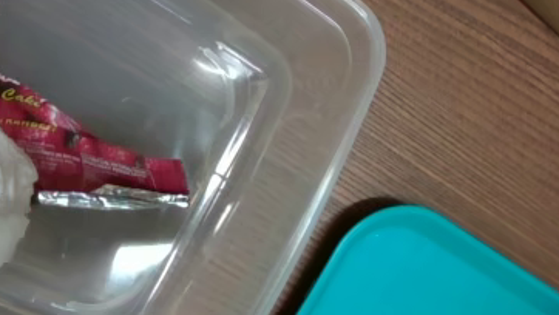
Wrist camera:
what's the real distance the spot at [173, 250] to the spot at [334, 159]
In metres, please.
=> About 0.123 metres, straight-line.
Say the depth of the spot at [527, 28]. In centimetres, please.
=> Maybe 32.6 centimetres.
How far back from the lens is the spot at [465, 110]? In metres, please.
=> It's 0.315 metres away.
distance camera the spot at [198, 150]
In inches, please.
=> About 10.4 inches from the camera.
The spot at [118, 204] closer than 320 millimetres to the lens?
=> Yes.
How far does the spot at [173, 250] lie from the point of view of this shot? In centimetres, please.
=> 26.0 centimetres or so.
